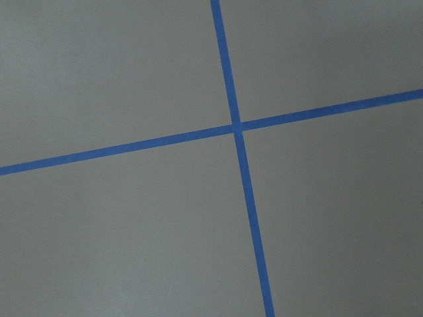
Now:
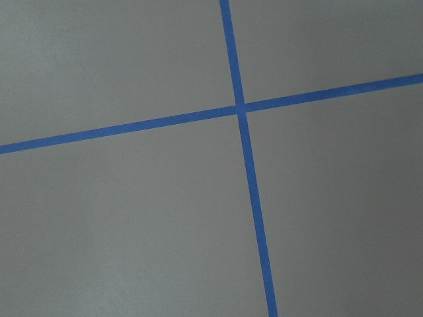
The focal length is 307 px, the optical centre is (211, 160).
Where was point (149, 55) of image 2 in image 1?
[147, 77]
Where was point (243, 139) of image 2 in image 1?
[240, 156]
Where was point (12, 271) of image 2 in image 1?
[18, 288]
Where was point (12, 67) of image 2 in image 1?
[15, 91]
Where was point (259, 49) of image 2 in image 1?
[253, 69]
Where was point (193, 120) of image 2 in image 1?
[191, 139]
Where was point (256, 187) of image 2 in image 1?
[253, 203]
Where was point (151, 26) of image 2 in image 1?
[148, 49]
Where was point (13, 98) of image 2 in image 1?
[17, 121]
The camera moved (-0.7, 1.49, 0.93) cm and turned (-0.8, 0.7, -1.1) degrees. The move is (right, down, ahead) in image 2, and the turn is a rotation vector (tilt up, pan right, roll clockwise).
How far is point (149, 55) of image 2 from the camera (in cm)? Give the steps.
Match in image 1: (147, 77)
Lens distortion: small
Without the rotation = (147, 77) rotated by (0.8, -0.7, 1.1) degrees = (144, 71)
Disparity in y = 71 - 55 = 16 px
Pixels from centre = 71 - 160 = -89 px
Depth = (focal length × move down - pixels from centre × move ahead) / disparity = (307 × 1.49 - (-89) × 0.93) / 16 = (457.43 - (-82.77)) / 16 = 540.2 / 16 = 33.8 cm
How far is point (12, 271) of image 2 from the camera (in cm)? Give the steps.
Match in image 1: (18, 288)
Lens distortion: small
Without the rotation = (18, 288) rotated by (0.8, -0.7, 1.1) degrees = (11, 280)
Disparity in y = 280 - 271 = 9 px, too small to triangulate
Depth ≈ 36.6 cm
